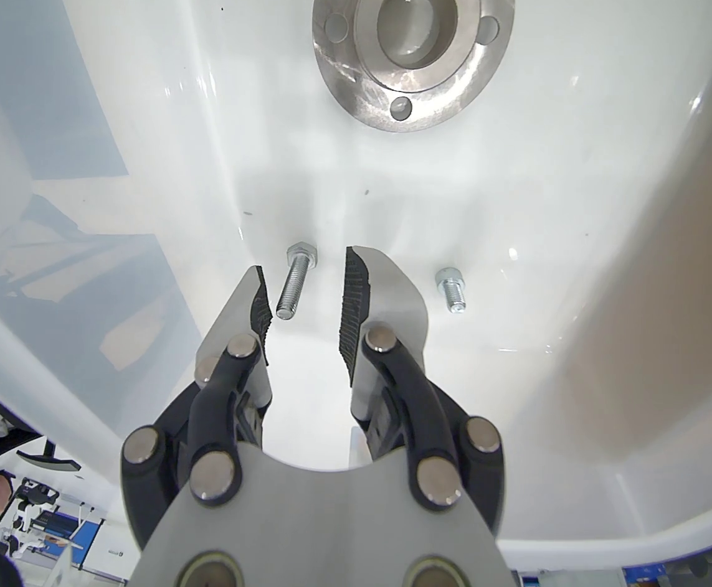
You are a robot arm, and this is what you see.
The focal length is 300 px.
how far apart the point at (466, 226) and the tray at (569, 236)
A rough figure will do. 4 centimetres
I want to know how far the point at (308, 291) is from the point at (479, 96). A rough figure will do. 12 centimetres
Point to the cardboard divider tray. no cardboard divider tray in view
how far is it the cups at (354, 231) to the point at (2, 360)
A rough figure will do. not in frame
